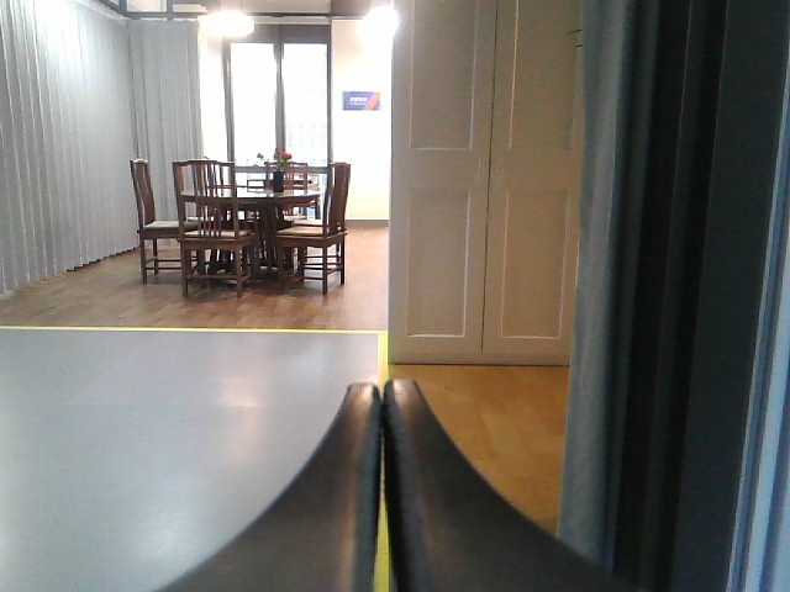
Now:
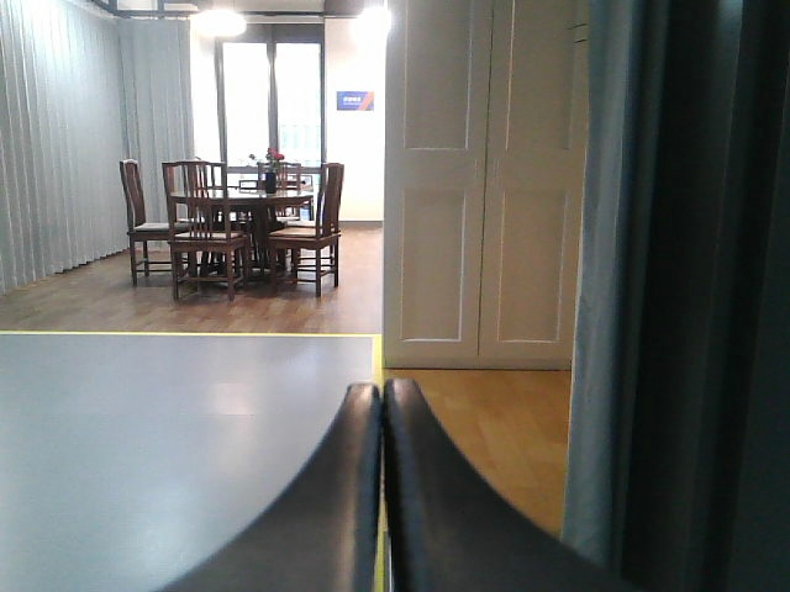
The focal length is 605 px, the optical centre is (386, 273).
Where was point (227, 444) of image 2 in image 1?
[238, 436]
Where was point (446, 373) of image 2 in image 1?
[450, 368]
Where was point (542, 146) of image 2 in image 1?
[544, 146]
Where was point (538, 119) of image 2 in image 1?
[541, 120]
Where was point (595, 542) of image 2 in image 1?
[590, 524]
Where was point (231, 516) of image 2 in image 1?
[242, 503]
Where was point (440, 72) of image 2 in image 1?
[444, 74]
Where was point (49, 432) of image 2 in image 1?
[65, 423]
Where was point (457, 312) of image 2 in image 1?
[461, 309]
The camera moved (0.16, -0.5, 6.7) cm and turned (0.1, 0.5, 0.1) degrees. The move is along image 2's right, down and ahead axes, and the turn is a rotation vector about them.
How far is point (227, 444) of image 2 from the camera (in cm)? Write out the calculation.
Match in image 1: (238, 436)
Lens distortion: small
Without the rotation = (238, 436) rotated by (-0.1, -0.5, -0.1) degrees = (233, 438)
Shift in x = 233 - 227 = 6 px, too small to triangulate
Estimated depth: about 225.4 cm
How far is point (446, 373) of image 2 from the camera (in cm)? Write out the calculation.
Match in image 1: (450, 368)
Lens distortion: small
Without the rotation = (450, 368) rotated by (-0.1, -0.5, -0.1) degrees = (445, 369)
Shift in y = 369 - 373 = -4 px, too small to triangulate
Estimated depth: about 278.5 cm
